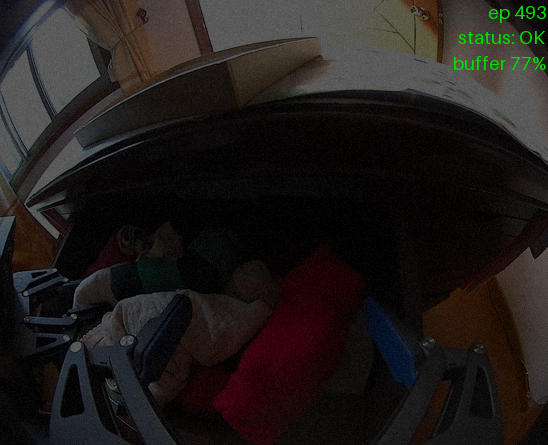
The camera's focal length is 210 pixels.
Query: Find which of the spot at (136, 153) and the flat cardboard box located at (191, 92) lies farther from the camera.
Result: spot at (136, 153)
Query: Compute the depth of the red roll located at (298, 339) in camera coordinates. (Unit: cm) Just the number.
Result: 11.2
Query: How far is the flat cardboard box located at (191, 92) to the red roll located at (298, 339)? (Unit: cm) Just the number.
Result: 14.3
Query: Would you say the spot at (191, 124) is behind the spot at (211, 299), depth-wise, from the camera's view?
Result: no
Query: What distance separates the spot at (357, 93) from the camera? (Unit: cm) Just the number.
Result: 8.1
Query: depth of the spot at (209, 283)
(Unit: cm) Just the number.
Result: 15.6
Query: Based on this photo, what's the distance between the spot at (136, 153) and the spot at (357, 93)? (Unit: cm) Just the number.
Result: 13.2
